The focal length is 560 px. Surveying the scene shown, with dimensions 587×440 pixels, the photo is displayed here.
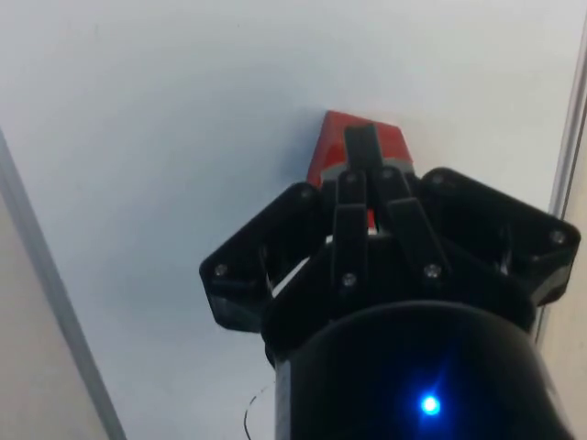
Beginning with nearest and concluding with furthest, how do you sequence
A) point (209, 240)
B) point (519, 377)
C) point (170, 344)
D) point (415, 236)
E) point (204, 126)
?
point (519, 377) → point (415, 236) → point (204, 126) → point (209, 240) → point (170, 344)

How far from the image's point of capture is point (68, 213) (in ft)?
1.330

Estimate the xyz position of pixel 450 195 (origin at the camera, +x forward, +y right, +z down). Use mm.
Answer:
(178, 50, -11)

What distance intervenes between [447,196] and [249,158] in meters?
0.216

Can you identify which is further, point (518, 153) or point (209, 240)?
point (209, 240)

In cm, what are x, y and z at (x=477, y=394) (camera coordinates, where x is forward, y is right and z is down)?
(10.3, 3.3, 3.0)

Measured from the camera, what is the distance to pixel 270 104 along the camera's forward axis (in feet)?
1.164

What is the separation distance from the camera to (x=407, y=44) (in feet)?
1.088

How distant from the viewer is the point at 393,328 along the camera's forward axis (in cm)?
11.7

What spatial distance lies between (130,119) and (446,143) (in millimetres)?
206

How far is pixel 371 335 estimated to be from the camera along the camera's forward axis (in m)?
0.117

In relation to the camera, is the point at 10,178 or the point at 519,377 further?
the point at 10,178

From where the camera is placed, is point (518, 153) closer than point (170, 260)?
Yes

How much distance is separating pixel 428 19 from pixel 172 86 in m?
0.159

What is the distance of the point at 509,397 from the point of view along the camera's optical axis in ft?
0.338

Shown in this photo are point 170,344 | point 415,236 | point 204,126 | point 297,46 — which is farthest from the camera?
point 170,344

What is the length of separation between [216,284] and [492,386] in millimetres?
84

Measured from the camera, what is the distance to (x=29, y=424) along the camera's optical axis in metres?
0.555

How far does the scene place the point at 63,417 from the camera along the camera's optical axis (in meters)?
0.545

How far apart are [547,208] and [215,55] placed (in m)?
0.248

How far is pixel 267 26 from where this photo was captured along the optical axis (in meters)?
0.328

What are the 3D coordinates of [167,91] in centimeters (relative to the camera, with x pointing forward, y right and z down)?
(35.2, -8.0, -8.7)
